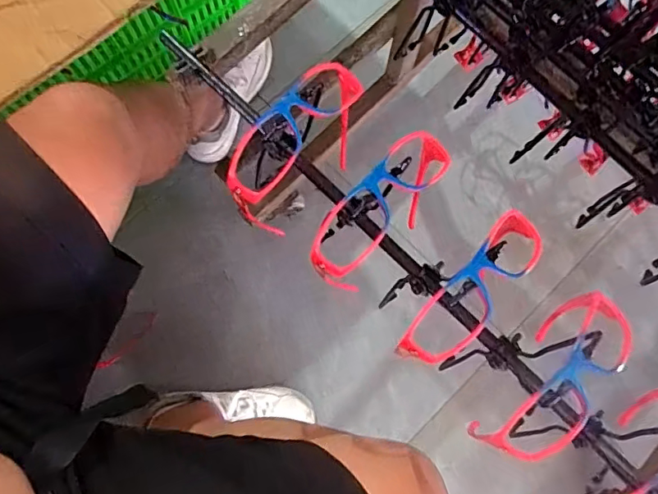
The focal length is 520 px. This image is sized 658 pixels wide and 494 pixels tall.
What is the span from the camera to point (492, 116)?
90.2 cm

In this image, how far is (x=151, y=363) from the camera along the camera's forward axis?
2.614 feet

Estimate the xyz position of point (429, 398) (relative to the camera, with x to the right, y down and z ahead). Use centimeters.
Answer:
(15.4, 23.2, 78.9)

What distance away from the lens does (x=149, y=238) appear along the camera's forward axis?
83.3 centimetres

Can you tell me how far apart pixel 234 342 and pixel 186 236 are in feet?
0.620

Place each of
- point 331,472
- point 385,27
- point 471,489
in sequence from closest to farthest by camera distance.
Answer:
point 331,472 < point 385,27 < point 471,489

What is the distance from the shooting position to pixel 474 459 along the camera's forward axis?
799 mm

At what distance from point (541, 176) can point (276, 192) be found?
1.507 ft

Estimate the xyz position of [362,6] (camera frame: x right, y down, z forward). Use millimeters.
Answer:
(69, -498, 1069)

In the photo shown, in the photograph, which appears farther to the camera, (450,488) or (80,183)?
(450,488)

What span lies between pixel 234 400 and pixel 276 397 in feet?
0.214

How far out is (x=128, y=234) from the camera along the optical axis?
832 millimetres

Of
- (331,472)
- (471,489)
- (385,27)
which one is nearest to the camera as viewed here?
(331,472)

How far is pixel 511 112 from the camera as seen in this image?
0.888 meters

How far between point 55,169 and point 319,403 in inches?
20.14

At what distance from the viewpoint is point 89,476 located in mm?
429

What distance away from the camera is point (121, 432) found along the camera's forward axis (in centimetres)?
47.3

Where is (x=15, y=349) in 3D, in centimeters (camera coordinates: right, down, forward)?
(-26.2, 8.6, 43.0)

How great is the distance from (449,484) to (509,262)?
0.367 m

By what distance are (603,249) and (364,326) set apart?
1.384ft

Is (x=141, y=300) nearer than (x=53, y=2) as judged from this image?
No

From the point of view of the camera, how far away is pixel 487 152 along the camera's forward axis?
35.21 inches
